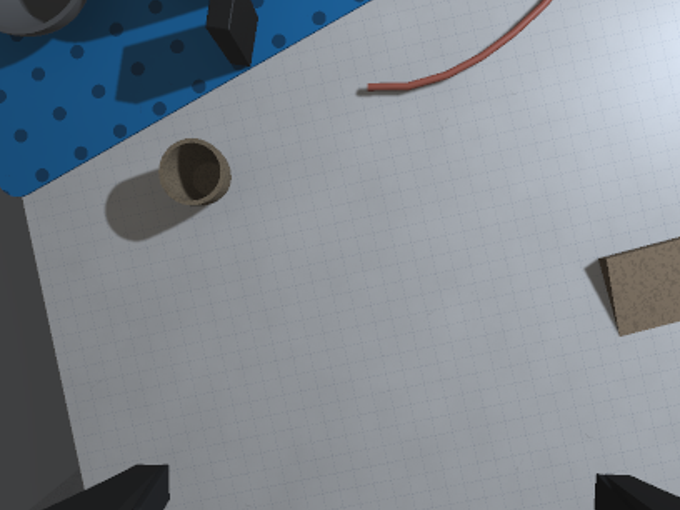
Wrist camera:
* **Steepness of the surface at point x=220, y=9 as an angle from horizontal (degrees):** 0°
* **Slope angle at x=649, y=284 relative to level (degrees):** 13°
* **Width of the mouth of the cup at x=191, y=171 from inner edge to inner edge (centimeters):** 4.2 cm
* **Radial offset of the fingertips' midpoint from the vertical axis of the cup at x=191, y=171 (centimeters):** 16.8 cm
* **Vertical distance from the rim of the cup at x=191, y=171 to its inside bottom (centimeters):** 4.7 cm
